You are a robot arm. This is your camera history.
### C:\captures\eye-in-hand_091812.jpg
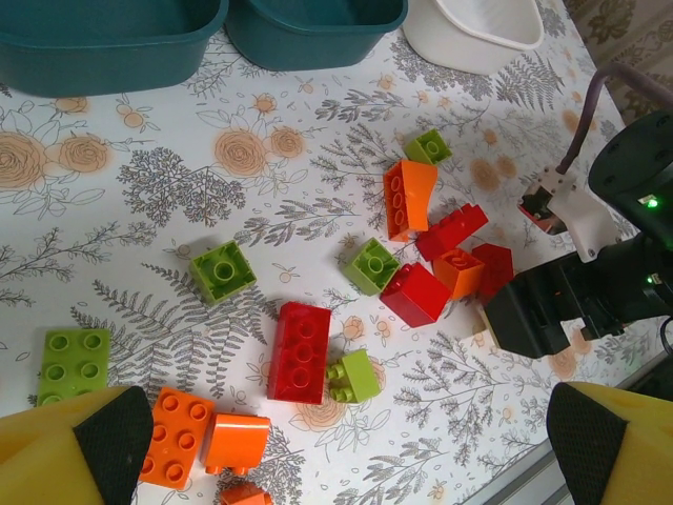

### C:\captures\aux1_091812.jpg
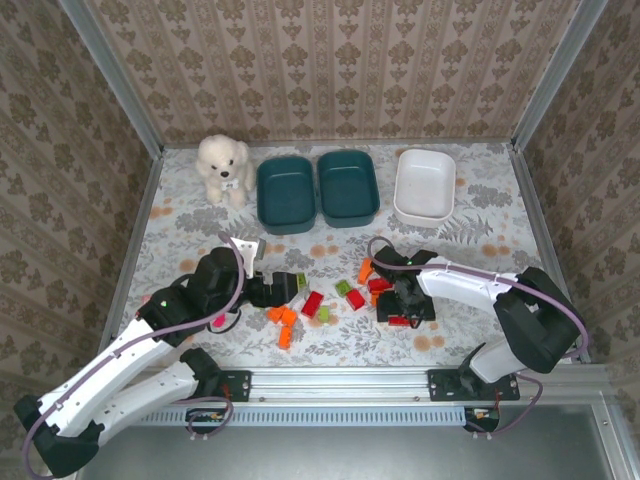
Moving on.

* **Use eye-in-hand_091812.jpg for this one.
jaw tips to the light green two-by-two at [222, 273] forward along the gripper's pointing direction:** 16.5 cm.
